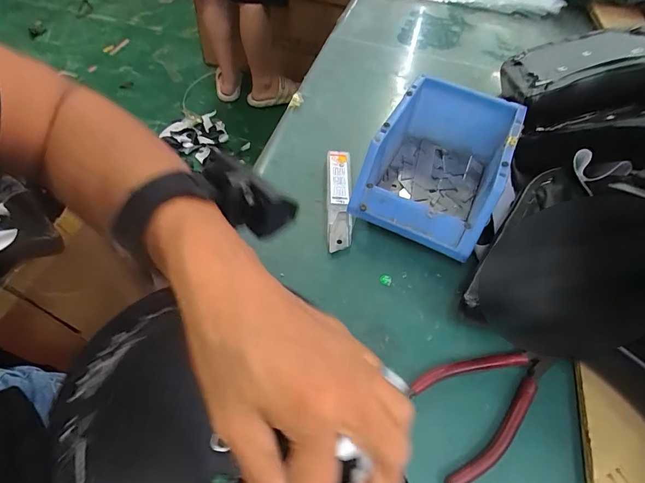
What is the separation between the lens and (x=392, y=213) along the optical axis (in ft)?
1.118

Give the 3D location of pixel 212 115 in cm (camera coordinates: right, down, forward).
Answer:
(-45.0, -51.5, 155.0)

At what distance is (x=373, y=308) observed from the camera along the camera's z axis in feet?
1.074

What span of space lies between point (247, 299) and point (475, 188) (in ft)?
1.054

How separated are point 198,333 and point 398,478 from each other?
0.383 feet

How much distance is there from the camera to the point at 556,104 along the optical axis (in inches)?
15.73

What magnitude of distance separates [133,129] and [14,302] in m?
0.453

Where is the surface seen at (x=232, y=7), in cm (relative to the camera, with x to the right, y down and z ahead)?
(-29.9, -77.9, 126.3)

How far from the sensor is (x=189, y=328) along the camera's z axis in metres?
0.167

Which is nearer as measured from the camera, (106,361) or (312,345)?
(312,345)

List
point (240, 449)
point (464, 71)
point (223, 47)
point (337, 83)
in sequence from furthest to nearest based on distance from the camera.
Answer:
point (223, 47)
point (464, 71)
point (337, 83)
point (240, 449)

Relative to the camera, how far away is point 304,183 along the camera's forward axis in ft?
1.334

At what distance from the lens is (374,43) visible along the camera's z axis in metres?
0.577

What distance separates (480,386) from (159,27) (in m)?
2.195

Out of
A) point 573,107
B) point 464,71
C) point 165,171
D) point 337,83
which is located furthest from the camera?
point 464,71

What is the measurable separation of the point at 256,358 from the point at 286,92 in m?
1.472

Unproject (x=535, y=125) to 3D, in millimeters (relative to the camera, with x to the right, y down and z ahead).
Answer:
(227, -123, 405)

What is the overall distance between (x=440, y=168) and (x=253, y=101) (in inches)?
52.06

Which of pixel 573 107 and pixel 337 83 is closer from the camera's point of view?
pixel 573 107

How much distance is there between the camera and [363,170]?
1.143 ft

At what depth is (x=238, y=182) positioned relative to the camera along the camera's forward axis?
0.773 feet

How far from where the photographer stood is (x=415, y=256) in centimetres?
35.3

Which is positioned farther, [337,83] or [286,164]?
[337,83]
